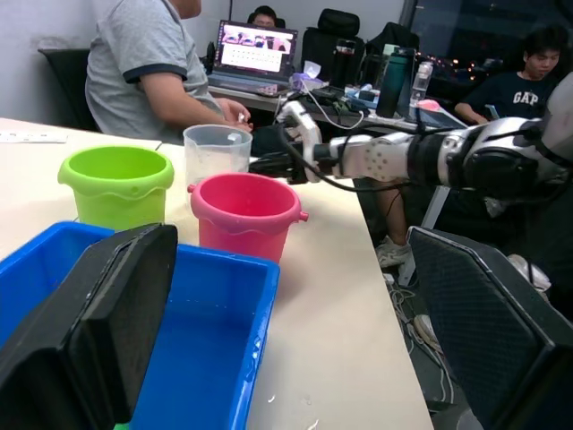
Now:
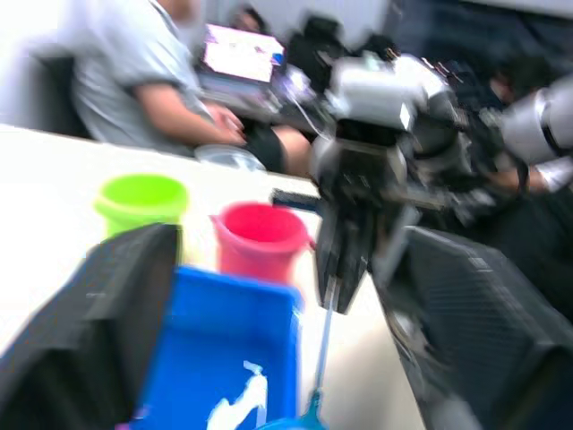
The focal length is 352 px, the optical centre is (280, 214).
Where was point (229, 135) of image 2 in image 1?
[236, 124]
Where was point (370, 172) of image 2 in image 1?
moved
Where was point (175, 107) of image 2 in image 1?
[178, 95]
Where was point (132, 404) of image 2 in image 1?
on the gripper
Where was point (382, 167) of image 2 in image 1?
moved
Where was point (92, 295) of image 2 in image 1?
on the gripper
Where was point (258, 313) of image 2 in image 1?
[228, 289]
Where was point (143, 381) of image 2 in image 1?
on the gripper
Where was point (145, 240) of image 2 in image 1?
on the gripper
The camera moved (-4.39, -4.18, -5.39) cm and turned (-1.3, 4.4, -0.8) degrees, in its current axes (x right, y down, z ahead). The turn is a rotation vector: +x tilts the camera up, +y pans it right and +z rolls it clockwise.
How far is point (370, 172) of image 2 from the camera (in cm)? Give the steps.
Match in image 1: it moved, so can't triangulate
Depth ≈ 21.2 cm
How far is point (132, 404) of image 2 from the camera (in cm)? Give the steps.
Match in image 1: it moves with the camera, so can't triangulate
Depth ≈ 6.4 cm
